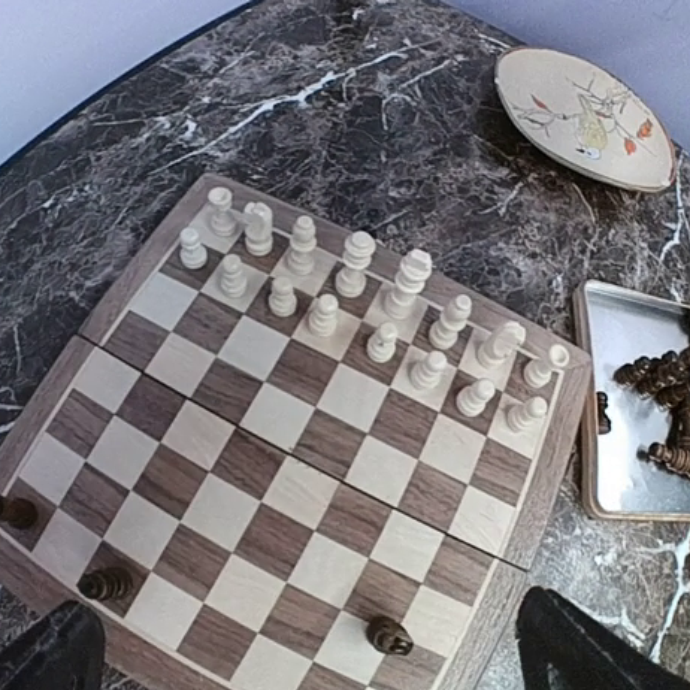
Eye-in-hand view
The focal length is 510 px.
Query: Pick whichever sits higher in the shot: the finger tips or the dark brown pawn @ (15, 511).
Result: The dark brown pawn @ (15, 511).
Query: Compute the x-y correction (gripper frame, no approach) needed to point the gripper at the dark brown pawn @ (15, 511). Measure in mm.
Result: left by 146, then down by 74
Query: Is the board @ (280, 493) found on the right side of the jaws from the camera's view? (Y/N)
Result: N.
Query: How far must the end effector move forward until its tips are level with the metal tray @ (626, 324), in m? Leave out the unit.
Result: 0.251
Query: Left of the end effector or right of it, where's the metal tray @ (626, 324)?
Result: right
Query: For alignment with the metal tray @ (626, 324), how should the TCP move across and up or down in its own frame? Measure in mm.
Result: right by 240, then down by 23
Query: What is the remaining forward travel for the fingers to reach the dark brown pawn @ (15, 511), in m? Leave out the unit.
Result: 0.111
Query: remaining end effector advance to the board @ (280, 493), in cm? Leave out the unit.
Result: 14.2
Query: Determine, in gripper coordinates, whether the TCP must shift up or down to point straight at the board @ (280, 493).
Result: down
